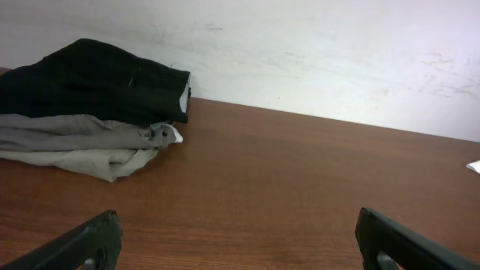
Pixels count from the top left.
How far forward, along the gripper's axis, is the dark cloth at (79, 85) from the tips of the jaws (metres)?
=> Estimated 0.273 metres.
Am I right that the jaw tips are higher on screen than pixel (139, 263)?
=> Yes.
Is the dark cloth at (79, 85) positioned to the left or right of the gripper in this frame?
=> Confirmed: left.
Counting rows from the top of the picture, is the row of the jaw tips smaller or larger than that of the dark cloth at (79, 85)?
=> The row number is larger for the jaw tips.
